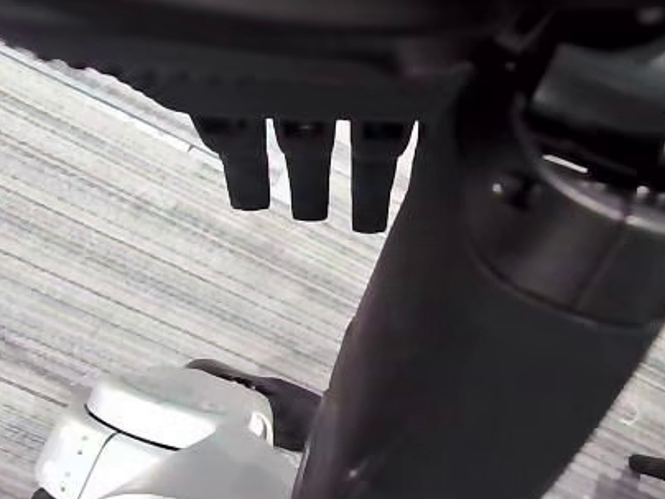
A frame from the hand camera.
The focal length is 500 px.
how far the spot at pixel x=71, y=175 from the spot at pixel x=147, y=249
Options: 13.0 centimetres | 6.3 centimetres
13.0 centimetres
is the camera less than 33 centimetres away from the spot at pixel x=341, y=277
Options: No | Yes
No
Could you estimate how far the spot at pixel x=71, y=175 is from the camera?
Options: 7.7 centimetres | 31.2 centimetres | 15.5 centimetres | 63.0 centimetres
63.0 centimetres
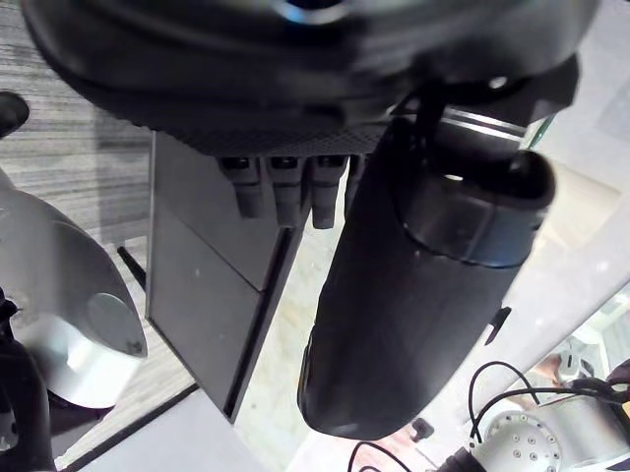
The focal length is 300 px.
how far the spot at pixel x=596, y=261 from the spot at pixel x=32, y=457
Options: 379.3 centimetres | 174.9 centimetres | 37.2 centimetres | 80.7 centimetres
80.7 centimetres
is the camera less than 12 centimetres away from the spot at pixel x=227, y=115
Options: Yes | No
Yes
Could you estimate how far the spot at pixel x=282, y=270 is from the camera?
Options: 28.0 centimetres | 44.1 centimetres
44.1 centimetres
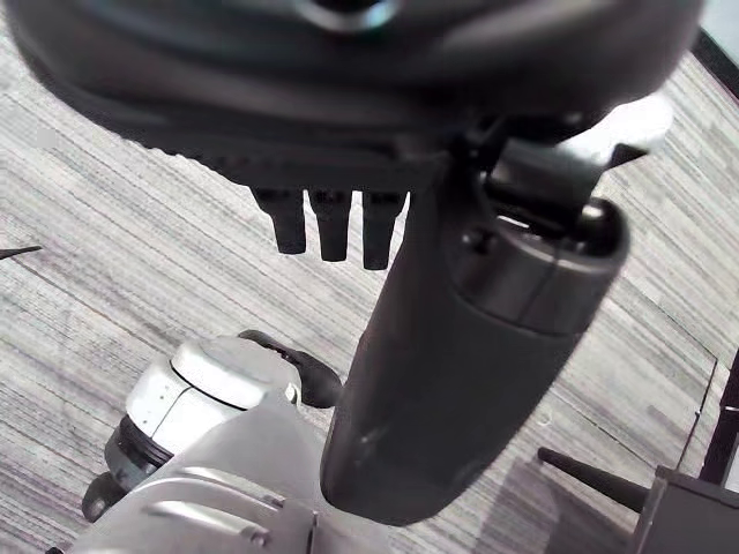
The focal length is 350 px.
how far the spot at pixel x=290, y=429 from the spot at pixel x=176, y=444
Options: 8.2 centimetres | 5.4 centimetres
8.2 centimetres
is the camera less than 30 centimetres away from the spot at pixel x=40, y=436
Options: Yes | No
No
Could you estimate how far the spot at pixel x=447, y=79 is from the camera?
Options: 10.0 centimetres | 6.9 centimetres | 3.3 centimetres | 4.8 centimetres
4.8 centimetres
